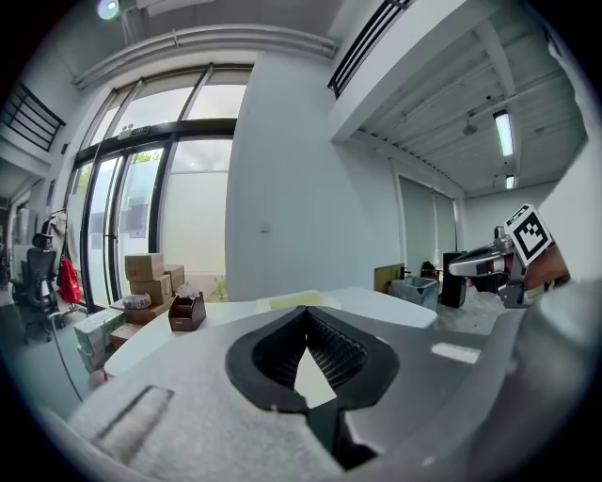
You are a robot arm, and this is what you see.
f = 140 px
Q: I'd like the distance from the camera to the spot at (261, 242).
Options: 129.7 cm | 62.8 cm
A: 129.7 cm
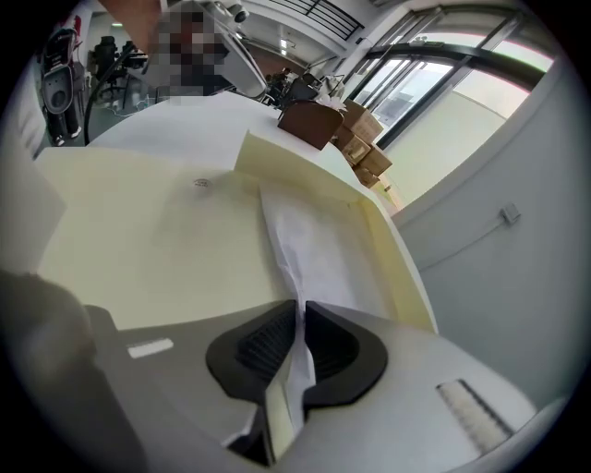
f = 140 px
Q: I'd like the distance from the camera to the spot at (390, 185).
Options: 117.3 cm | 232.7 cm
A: 117.3 cm
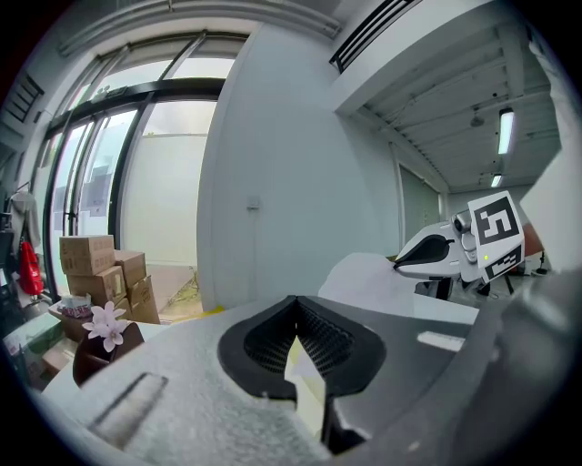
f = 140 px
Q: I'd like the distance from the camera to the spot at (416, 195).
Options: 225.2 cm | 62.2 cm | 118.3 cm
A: 225.2 cm
